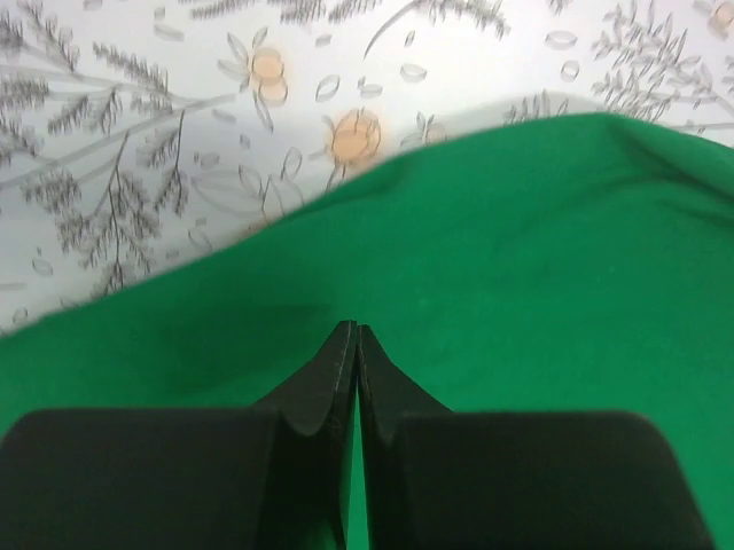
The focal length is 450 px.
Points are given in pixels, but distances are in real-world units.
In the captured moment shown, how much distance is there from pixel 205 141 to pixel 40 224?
6.5 cm

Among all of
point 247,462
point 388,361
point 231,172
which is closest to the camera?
point 247,462

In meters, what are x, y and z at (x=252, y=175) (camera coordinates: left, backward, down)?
(0.037, -0.160, -0.037)

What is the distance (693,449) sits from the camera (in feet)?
0.587

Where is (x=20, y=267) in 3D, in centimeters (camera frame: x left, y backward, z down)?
(12.1, -15.9, -0.4)

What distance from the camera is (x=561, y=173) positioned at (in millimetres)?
167

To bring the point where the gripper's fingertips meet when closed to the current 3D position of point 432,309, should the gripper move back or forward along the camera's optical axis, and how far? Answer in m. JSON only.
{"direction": "forward", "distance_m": 0.028}

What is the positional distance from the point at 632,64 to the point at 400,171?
0.316 ft

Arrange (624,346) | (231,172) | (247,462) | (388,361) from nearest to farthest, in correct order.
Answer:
(247,462)
(388,361)
(231,172)
(624,346)

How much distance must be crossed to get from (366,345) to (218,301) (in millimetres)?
71

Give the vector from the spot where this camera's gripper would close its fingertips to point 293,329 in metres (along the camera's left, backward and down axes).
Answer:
(0.023, -0.022, 0.001)

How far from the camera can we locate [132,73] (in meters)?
0.148

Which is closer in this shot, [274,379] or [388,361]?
[388,361]

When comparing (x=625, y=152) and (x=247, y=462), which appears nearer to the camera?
(x=247, y=462)

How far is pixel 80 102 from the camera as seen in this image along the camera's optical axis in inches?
5.83

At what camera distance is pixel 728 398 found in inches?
6.88

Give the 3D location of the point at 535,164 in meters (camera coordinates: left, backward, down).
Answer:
(-0.065, -0.165, -0.042)

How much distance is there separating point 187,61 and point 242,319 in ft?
0.297

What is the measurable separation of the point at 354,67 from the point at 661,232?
5.31 inches

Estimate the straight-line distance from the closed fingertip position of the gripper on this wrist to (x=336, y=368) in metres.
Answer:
0.049

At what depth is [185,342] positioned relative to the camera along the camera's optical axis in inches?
6.57

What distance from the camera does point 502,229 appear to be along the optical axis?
0.565ft

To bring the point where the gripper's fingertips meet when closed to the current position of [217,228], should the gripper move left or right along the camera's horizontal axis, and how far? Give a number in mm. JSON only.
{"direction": "left", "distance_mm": 50}

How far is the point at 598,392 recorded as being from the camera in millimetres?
185

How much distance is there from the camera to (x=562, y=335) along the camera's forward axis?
0.183 meters

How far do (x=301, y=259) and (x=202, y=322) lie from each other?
0.143 ft
